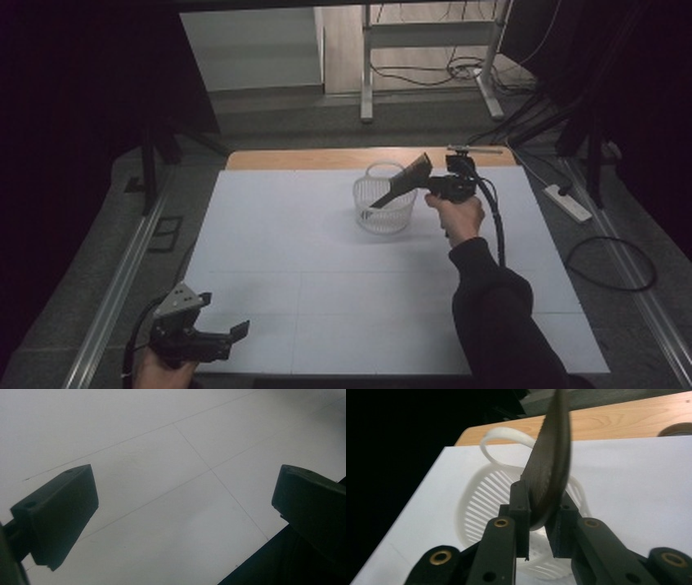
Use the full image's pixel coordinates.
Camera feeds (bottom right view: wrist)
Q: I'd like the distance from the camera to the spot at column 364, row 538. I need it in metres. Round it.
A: The camera is 0.86 m from the spot at column 364, row 538.
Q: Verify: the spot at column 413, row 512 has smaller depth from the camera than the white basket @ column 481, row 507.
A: no
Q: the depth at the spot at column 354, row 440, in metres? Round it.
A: 0.80 m, roughly.
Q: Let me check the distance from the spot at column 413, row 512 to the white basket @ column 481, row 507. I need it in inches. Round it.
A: About 12 in.
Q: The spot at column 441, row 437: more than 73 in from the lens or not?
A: no
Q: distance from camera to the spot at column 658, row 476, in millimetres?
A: Roughly 192 mm.
